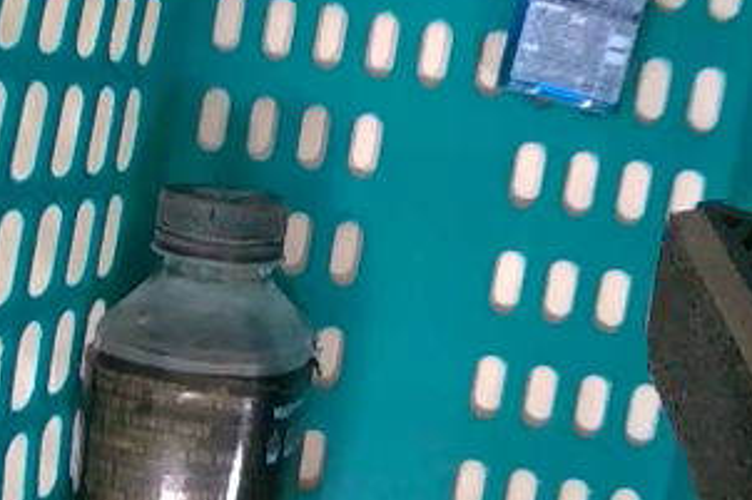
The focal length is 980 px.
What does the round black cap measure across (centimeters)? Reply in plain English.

The real width of the round black cap is roughly 2.0 cm.

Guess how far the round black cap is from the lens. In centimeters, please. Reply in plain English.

Looking through the camera, the round black cap is about 28.5 cm away.

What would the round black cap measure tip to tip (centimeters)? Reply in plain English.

The real-world length of the round black cap comes to approximately 3.9 cm.

